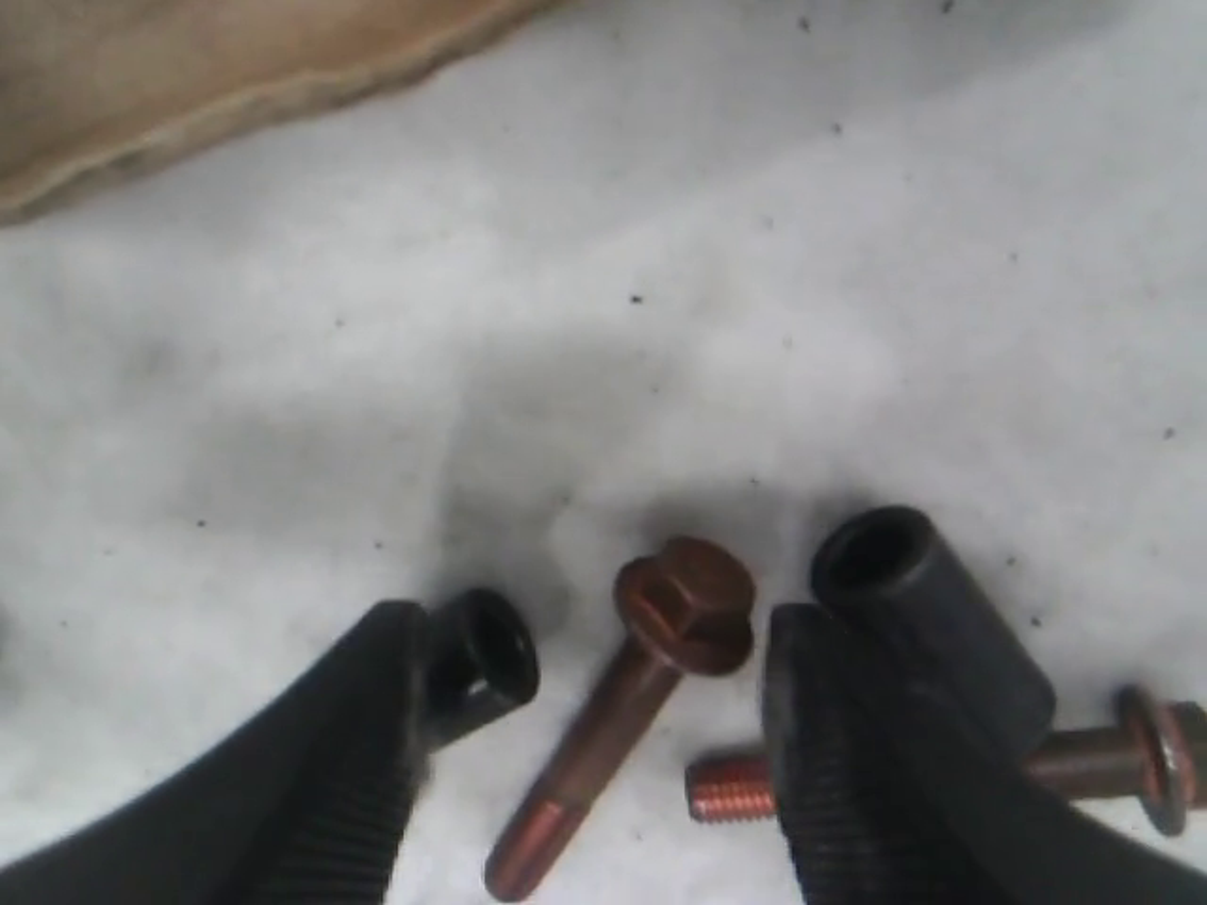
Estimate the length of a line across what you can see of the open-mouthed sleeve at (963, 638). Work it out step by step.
Real size ≈ 3.8 cm
Endpoints: (838, 530), (1052, 715)
Apparent size = √((1052 - 838)² + (715 - 530)²) = 283 px
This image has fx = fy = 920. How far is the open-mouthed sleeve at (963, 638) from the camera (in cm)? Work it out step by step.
Distance = focal length · real size / apparent size = 920 · 3.8 / 283 = 12.4 cm
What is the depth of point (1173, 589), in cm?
13.8
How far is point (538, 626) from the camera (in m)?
0.14
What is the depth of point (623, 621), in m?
0.13
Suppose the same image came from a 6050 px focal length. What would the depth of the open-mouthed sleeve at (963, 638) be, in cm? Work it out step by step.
Distance = focal length · real size / apparent size = 6050 · 3.8 / 283 = 81.2 cm
